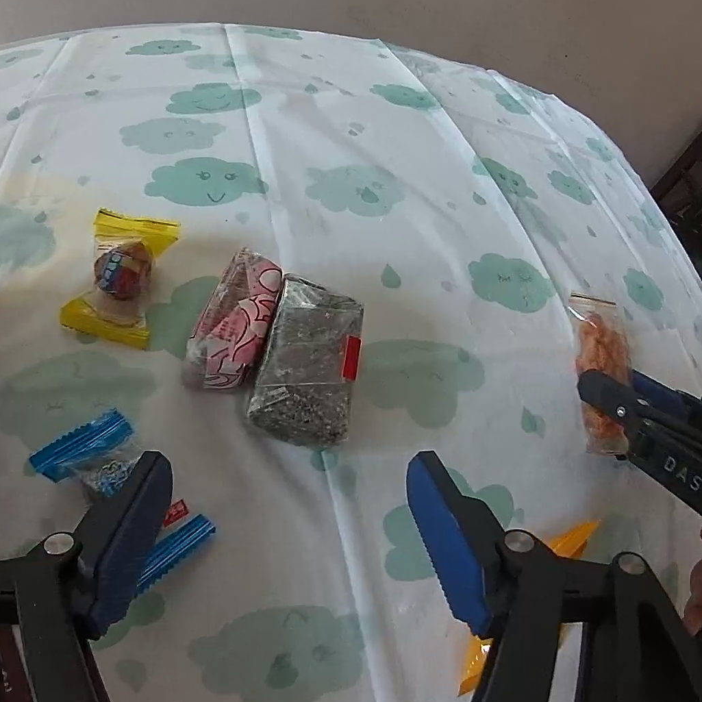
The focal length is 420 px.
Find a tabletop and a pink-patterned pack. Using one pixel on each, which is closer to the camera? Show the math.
Tabletop: at (294, 157), depth ≈ 24.8 cm
Pink-patterned pack: at (237, 322), depth ≈ 15.0 cm
Depths: 15.0 < 24.8
Answer: pink-patterned pack
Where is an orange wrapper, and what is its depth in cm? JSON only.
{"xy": [568, 541], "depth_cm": 13.5}
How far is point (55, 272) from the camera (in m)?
0.180
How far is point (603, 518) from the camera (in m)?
0.172
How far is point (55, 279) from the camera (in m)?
0.178
